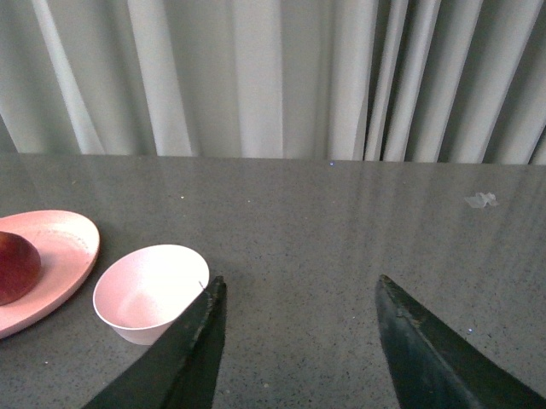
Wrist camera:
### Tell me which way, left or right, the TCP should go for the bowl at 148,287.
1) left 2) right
1) left

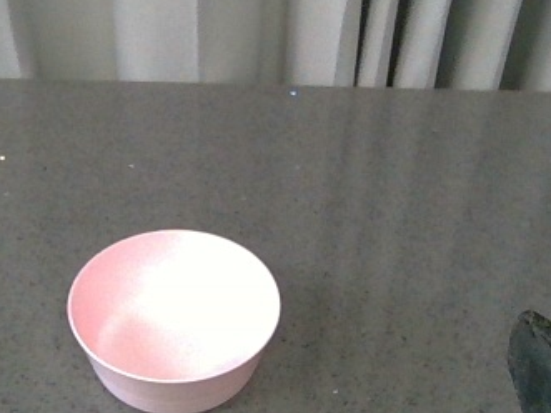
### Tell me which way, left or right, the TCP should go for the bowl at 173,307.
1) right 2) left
2) left

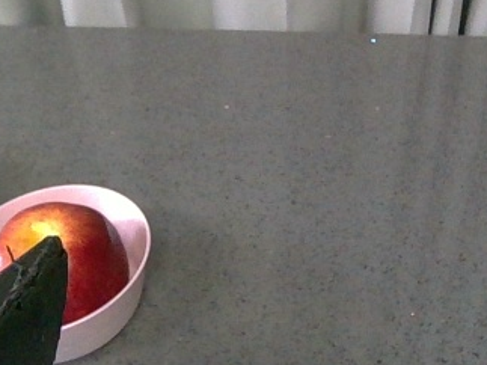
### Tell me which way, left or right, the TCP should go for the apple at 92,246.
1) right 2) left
2) left

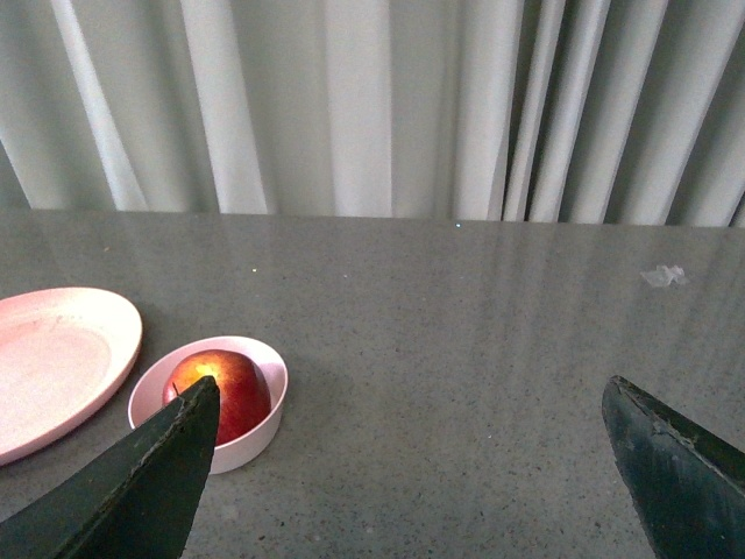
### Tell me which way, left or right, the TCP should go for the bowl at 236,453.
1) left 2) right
1) left

